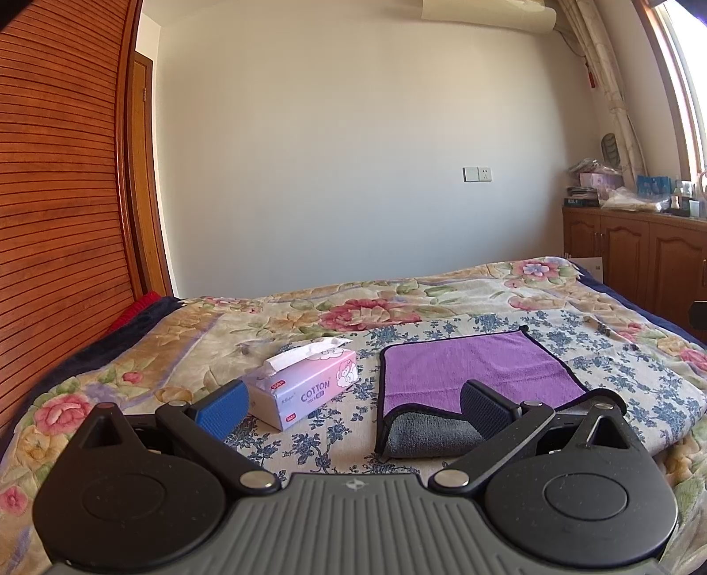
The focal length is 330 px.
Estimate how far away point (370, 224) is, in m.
1.749
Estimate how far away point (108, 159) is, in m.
0.691
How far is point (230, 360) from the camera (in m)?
0.652
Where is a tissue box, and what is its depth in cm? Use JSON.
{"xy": [281, 398], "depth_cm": 36.9}
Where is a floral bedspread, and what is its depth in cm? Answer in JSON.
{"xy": [212, 340], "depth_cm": 73.0}
